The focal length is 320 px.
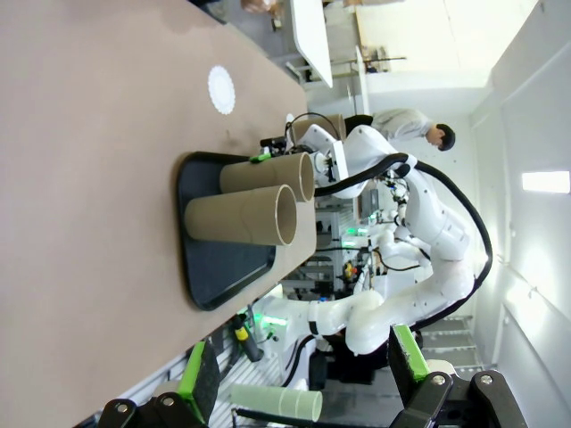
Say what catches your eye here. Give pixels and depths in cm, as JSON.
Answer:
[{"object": "bare coaster", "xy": [220, 89], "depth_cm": 57.6}]

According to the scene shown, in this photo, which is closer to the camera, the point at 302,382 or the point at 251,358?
the point at 251,358

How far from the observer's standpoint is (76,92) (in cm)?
28.1

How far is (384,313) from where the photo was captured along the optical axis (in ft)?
2.94

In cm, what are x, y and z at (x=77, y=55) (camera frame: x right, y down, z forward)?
(-24.6, -20.3, 27.1)

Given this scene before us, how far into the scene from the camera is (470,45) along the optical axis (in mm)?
3196

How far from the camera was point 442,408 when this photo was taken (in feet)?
0.28

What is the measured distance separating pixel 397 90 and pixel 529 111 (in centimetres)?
156.4

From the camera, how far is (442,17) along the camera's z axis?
10.410 ft

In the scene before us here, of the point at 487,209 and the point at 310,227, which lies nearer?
the point at 310,227

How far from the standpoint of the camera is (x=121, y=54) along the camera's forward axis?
0.34m

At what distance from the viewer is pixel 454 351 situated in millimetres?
4301

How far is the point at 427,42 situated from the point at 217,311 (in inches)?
167.99

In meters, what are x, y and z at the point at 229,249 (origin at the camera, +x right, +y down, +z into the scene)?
(-0.120, 0.032, 0.612)

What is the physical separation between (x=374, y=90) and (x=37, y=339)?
12.632 feet

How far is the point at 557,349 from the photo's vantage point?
2.14m

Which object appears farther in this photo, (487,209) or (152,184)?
(487,209)

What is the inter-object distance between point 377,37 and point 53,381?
4.51 meters
